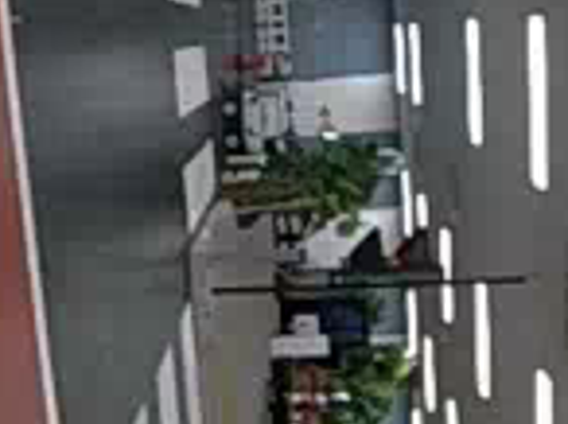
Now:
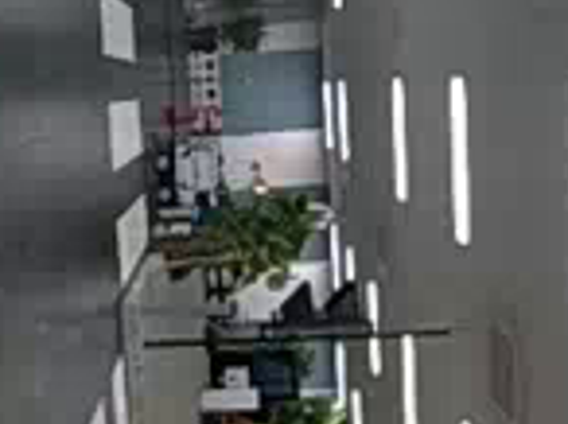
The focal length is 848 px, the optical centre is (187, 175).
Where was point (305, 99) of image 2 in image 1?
[376, 42]
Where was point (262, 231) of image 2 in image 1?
[331, 177]
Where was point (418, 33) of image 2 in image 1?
out of view
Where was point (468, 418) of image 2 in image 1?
[544, 367]
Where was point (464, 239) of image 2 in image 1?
[541, 183]
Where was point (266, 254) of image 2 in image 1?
[335, 201]
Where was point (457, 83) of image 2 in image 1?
[536, 21]
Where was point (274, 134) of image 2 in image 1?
[344, 78]
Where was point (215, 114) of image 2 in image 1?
[284, 59]
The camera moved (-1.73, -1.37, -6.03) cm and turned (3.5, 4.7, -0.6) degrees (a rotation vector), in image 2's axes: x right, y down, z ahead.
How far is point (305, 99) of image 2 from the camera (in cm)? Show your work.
Same point in image 1: (376, 42)
Lens distortion: small
Corrected for the turn = (376, 42) rotated by (-3.5, -4.7, 0.6) degrees = (304, 98)
Parallax in x = 304 − 305 = -1 px, too small to triangulate
Depth ≈ 1220.8 cm
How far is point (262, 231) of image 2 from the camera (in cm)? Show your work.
Same point in image 1: (331, 177)
Lens distortion: small
Corrected for the turn = (331, 177) rotated by (-3.5, -4.7, 0.6) degrees = (260, 230)
Parallax in x = 260 − 262 = -2 px, too small to triangulate
Depth ≈ 960.4 cm
